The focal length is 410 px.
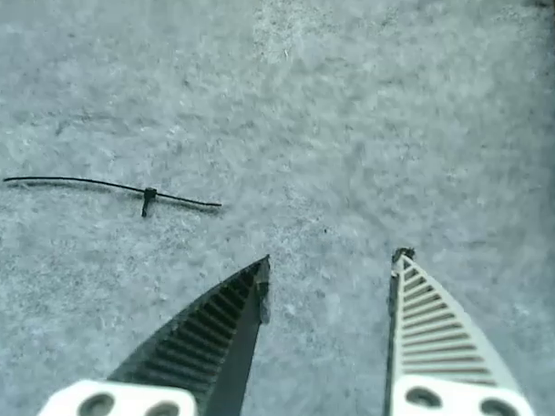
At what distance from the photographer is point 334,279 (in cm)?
17.5

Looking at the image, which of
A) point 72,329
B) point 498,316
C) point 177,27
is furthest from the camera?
point 177,27

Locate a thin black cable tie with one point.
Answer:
(148, 197)

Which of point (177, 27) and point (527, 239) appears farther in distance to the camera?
point (177, 27)

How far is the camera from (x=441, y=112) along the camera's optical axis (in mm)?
184

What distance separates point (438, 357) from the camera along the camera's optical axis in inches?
3.44

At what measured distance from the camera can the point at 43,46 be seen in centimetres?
21.8

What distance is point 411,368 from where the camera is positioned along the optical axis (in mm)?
85

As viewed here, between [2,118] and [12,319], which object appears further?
[2,118]

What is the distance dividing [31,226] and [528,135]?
230 millimetres

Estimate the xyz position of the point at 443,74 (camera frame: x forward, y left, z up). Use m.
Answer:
(0.187, -0.075, 0.061)

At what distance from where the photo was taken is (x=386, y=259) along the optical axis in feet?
0.571

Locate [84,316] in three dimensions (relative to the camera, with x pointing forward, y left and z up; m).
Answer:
(0.186, 0.087, -0.049)

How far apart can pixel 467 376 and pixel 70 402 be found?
75 millimetres

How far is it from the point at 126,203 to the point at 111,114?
0.047 m

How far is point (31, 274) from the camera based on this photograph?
0.635 ft

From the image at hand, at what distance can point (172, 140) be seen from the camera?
19.8 cm

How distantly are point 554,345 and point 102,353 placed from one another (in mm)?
187
